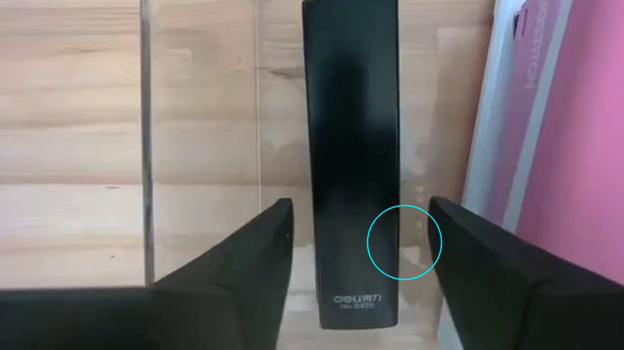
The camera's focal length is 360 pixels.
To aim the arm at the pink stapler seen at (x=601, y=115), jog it 6 cm to the right and 3 cm up.
